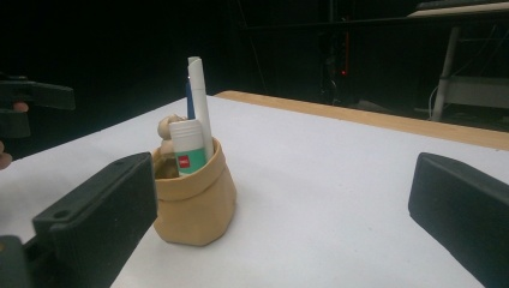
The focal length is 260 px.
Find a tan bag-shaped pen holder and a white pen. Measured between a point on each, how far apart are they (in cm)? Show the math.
Tan bag-shaped pen holder: at (197, 196), depth ≈ 20.7 cm
White pen: at (195, 69), depth ≈ 22.8 cm
Gap in the image plane ≈ 10.7 cm
Depth gap = 22.8 - 20.7 = 2.1 cm
Distance = sqrt(gap in the image plane^2 + depth gap^2) = sqrt(10.7^2 + 2.1^2) = 10.9 cm
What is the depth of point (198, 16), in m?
1.31
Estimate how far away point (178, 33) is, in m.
1.22
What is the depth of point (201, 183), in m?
0.21
